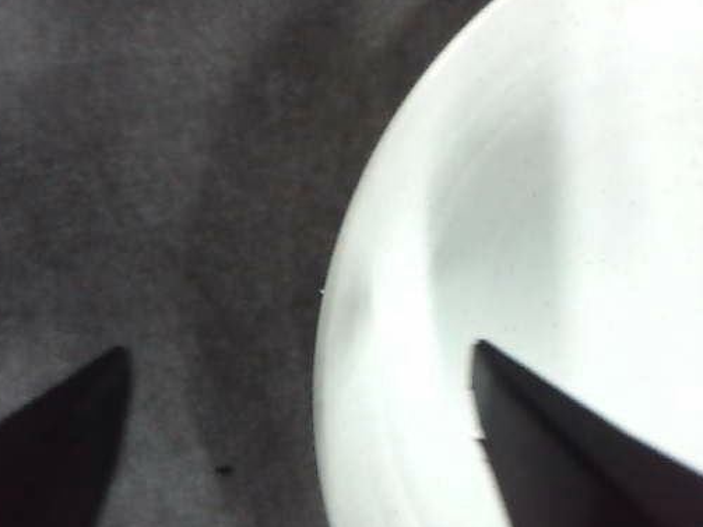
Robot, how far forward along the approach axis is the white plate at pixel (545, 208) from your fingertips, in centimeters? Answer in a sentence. Depth-wise, along the approach, the white plate at pixel (545, 208) lies in front of the fingers by 3.9 cm.
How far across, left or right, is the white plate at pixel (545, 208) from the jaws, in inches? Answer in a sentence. Compared with the fingertips, the white plate at pixel (545, 208) sits off to the side by 2.3 in to the right.
